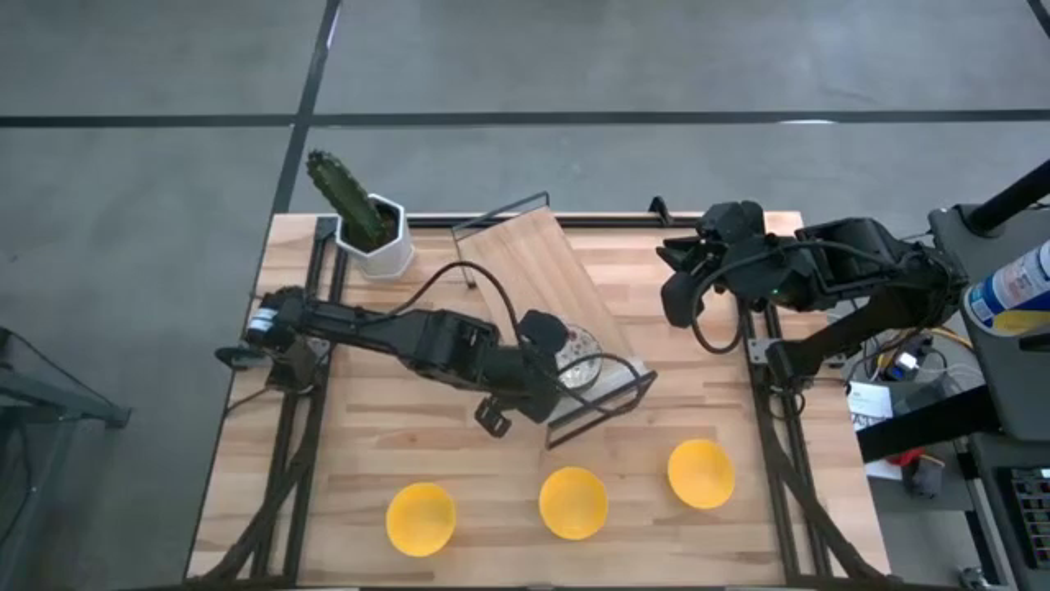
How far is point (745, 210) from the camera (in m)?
0.657
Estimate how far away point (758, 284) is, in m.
0.508
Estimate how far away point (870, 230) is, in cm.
52.3
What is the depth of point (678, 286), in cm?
60.4
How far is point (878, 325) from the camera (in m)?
0.742
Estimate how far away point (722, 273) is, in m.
0.618
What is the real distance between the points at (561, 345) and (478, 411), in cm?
15.5
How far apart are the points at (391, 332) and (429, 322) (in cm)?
4.6
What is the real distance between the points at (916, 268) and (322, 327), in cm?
65.9
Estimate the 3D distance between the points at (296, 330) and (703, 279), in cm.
49.3
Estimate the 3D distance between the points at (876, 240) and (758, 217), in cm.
15.9
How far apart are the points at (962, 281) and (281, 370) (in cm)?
97.1
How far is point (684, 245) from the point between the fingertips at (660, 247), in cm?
3.6
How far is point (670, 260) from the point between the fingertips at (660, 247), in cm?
3.6
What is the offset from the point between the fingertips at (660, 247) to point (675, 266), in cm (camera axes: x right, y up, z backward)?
1.2, -2.9, 3.0
